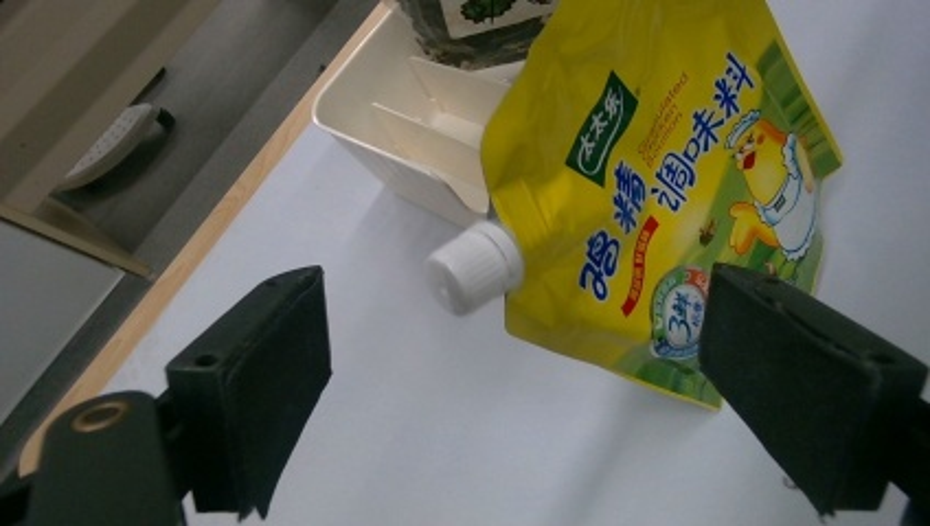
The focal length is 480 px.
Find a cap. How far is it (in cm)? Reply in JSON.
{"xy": [472, 270], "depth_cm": 12.1}
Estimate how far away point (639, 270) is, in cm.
17.3
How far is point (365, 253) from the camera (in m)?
0.360
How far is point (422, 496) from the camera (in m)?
0.270
